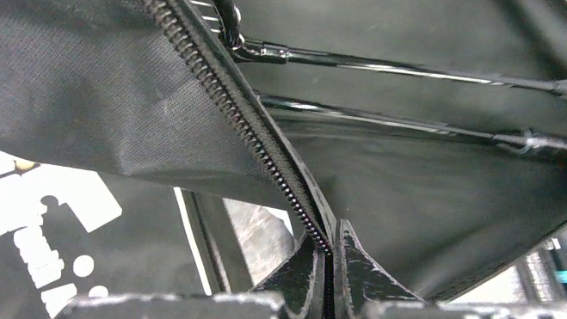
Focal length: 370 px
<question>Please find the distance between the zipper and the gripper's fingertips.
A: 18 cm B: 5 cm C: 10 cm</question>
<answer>C</answer>
